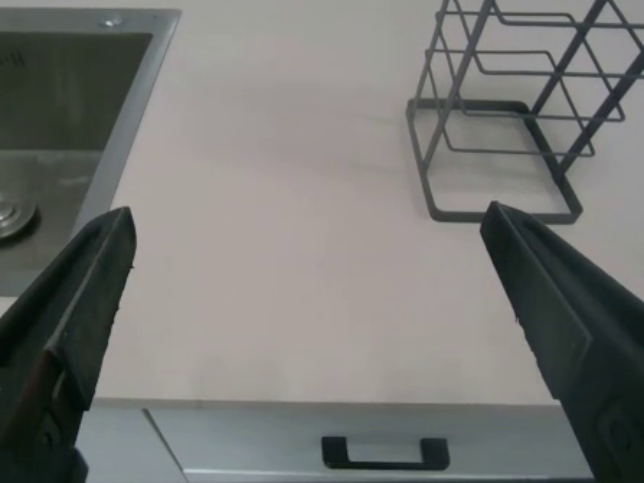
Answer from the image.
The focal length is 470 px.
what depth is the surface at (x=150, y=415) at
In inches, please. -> About 11.4in from the camera.
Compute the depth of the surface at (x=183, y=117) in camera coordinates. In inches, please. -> It's about 17.7in away.
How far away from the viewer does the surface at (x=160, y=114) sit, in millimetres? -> About 450mm from the camera.
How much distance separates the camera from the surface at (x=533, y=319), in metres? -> Around 0.109m.
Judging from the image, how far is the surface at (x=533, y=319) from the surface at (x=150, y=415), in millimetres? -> Roughly 258mm.
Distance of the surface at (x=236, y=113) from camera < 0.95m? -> Yes.
